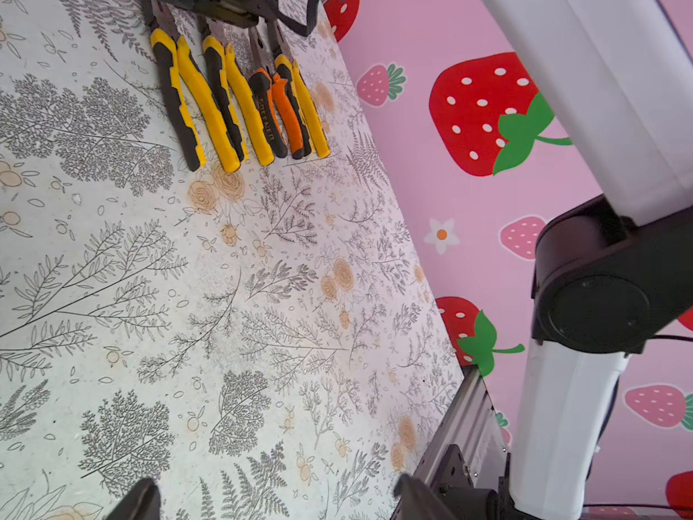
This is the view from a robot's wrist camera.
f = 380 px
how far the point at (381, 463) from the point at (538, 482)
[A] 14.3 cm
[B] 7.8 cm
[A]
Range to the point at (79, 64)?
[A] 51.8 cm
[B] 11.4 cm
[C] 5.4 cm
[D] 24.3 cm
[D]
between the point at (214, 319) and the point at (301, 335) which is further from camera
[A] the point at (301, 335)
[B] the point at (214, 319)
[A]
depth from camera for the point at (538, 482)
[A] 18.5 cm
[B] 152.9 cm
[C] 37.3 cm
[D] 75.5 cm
[C]
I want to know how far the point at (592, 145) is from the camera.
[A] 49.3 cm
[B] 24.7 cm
[B]
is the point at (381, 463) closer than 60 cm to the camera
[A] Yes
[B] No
[A]
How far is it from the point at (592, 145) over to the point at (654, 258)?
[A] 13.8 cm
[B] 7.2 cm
[B]
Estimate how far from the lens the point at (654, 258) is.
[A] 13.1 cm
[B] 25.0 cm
[B]
